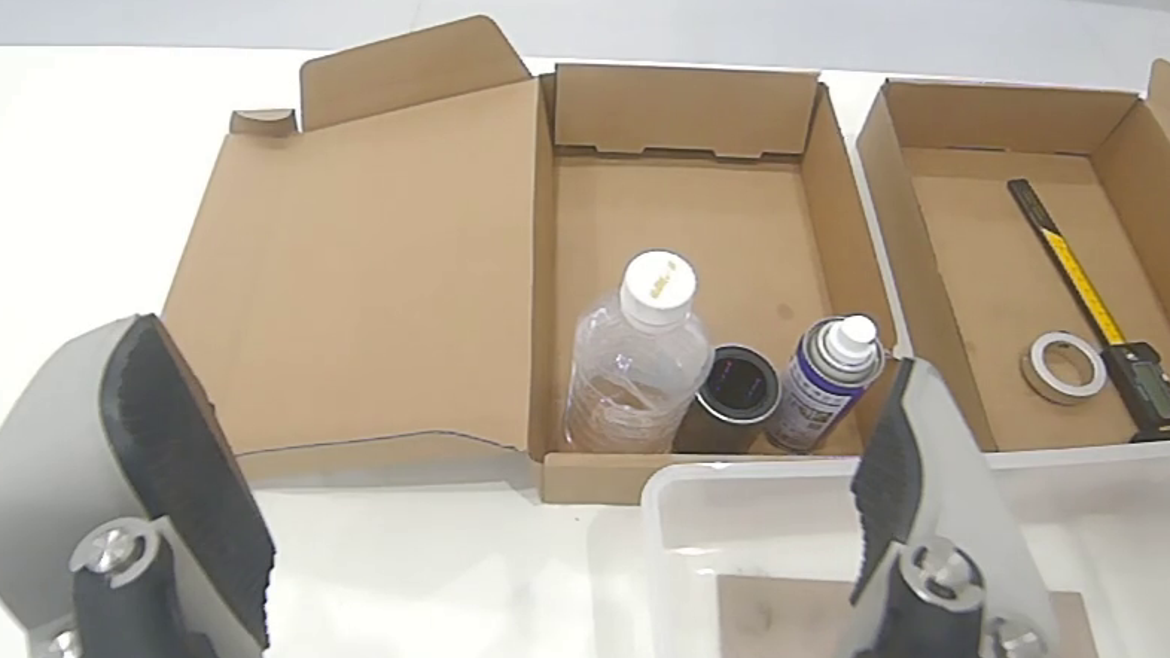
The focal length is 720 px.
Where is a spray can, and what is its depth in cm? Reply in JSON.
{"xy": [831, 368], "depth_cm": 37.2}
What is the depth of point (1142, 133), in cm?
53.6
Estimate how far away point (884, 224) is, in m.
0.53
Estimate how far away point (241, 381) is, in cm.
46.5
